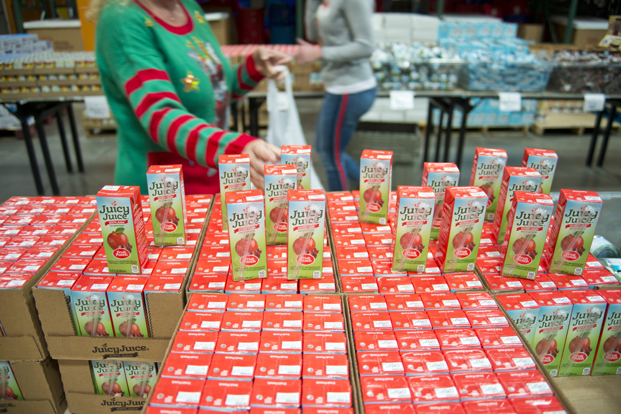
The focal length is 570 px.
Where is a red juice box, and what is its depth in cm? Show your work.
Location: (525, 234)
Edge pixels: (516, 277), (535, 193)
Size in the image = sqrt((535 - 516)^2 + (277 - 193)^2) = 86 px
True size ≈ 12.3 cm
Depth = focal length * true size / size in the image = 570 * 12.3 / 86 = 81.5 cm
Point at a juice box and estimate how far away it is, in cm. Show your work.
Location: (246, 234)
Edge pixels: (243, 191), (249, 279)
Size in the image = sqrt((249 - 243)^2 + (279 - 191)^2) = 88 px
True size ≈ 12.2 cm
Depth = focal length * true size / size in the image = 570 * 12.2 / 88 = 79.0 cm
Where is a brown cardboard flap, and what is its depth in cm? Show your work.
Location: (107, 347)
Edge pixels: (48, 346), (166, 349)
Size in the image = sqrt((166 - 48)^2 + (349 - 346)^2) = 118 px
True size ≈ 16.4 cm
Depth = focal length * true size / size in the image = 570 * 16.4 / 118 = 79.2 cm
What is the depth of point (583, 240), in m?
0.840
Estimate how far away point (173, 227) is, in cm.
87.3
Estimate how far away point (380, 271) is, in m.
0.843
